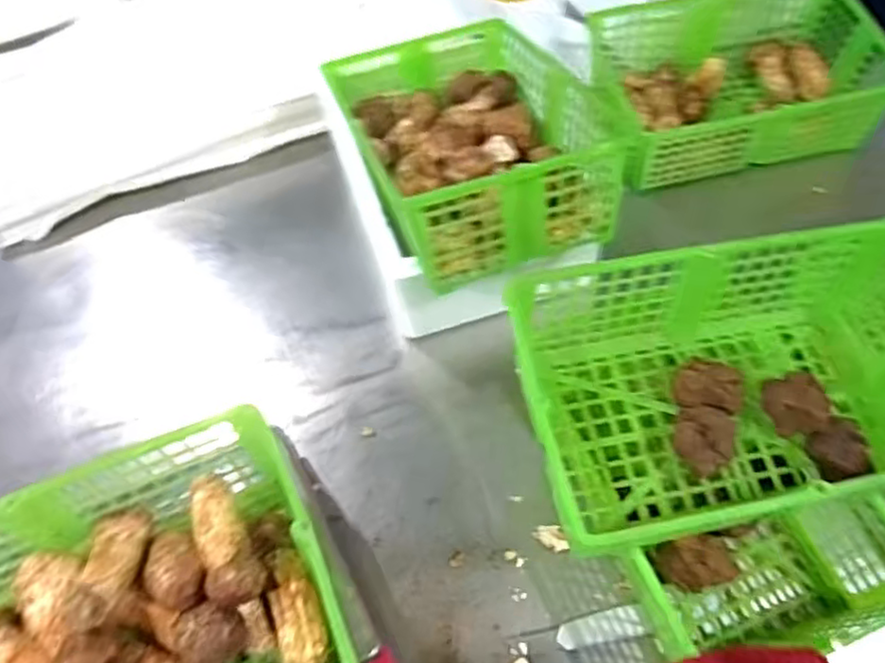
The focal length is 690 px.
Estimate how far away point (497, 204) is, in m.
0.645
